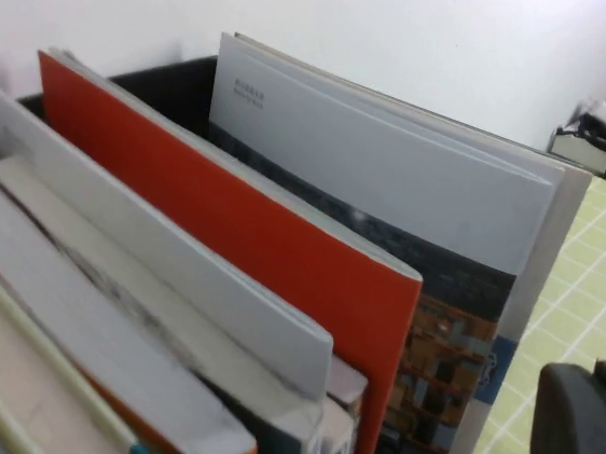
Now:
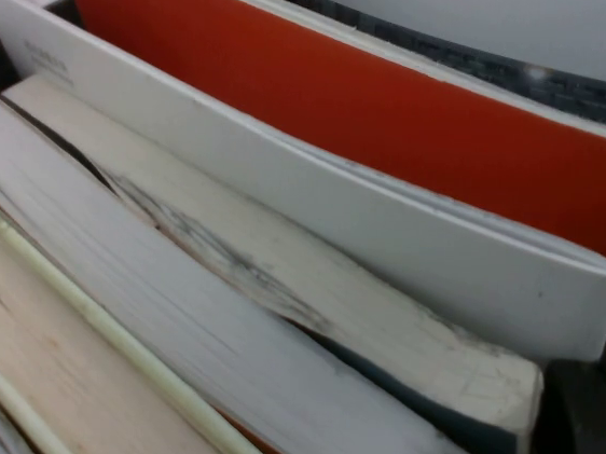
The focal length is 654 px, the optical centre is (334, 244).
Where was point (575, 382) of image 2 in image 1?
on the gripper
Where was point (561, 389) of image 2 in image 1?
on the gripper
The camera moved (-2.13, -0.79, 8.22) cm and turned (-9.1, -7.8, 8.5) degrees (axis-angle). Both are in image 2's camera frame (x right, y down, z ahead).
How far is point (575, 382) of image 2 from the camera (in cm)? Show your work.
Match in image 1: it moves with the camera, so can't triangulate
Estimated depth ≈ 10.3 cm
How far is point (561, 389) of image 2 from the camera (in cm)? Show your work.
Match in image 1: it moves with the camera, so can't triangulate
Estimated depth ≈ 10.1 cm
